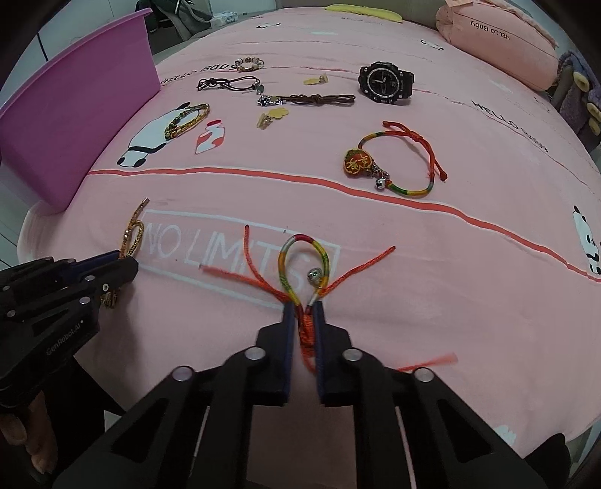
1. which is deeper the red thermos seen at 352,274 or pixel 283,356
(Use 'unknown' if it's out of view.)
unknown
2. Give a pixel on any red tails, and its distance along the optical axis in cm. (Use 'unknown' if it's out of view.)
361,267, 12.4 cm
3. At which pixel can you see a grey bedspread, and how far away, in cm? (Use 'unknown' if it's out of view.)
unknown
